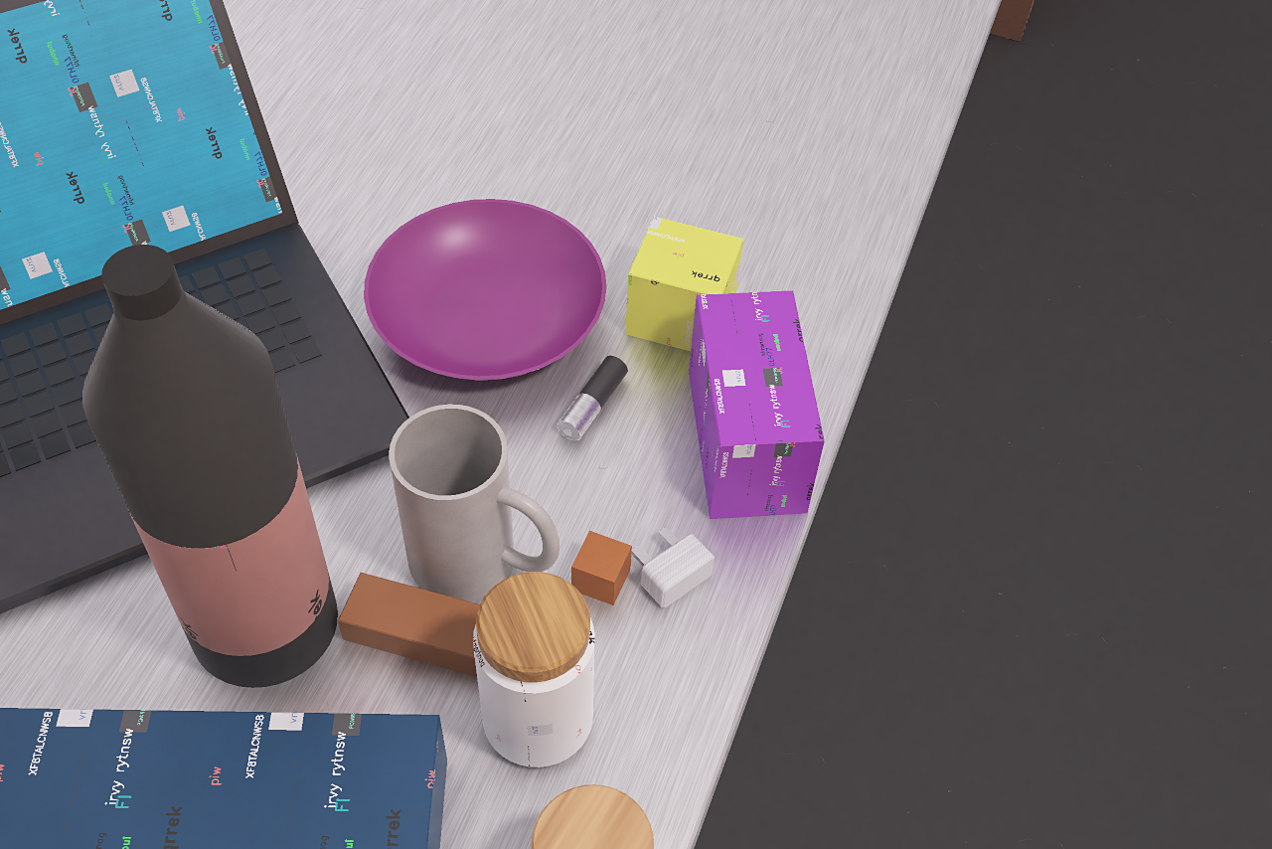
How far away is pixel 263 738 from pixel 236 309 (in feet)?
1.155

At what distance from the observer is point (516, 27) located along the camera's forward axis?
3.958 feet

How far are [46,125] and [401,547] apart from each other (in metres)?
0.373

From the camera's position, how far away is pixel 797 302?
1033 millimetres

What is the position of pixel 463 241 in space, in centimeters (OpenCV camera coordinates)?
(-12.5, -13.3, 104.1)

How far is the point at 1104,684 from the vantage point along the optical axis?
5.469 ft

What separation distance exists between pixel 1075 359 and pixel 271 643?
142.4 cm

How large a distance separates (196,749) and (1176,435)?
148.3 centimetres

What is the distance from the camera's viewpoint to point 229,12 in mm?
1205

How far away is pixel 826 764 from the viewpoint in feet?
5.237

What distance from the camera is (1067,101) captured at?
7.468 feet

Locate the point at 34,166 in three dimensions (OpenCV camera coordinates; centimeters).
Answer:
(-40.2, -17.2, 95.9)

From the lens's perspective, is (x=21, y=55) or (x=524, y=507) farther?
(x=21, y=55)

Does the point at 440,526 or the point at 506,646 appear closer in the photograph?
the point at 506,646

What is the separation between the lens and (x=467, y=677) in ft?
2.782

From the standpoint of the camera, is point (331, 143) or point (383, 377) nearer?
point (383, 377)

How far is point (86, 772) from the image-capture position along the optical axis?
742mm
